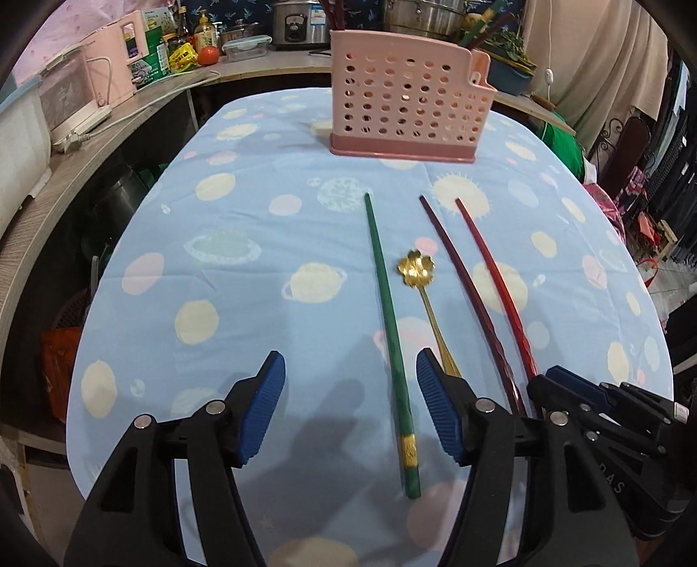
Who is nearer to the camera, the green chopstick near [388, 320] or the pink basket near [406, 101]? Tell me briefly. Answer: Closer: the green chopstick
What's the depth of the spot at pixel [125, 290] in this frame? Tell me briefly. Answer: The camera is 17.2 centimeters from the spot at pixel [125, 290].
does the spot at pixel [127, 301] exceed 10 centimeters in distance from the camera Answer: yes
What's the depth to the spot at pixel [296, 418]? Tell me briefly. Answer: Around 13.6 centimeters.
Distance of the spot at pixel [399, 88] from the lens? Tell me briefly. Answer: The spot at pixel [399, 88] sits about 21.3 centimeters away.
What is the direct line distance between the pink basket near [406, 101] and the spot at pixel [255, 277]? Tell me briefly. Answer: Roughly 22.5 centimeters in a straight line.
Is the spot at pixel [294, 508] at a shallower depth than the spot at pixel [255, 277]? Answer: yes
